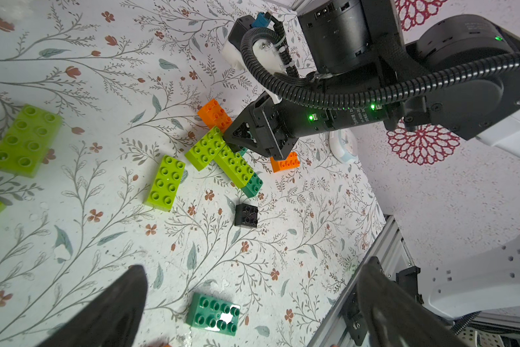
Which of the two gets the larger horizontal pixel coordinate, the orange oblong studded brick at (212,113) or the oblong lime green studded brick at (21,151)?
the orange oblong studded brick
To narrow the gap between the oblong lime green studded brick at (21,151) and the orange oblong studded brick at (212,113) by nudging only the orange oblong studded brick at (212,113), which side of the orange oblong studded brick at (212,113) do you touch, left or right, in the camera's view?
right
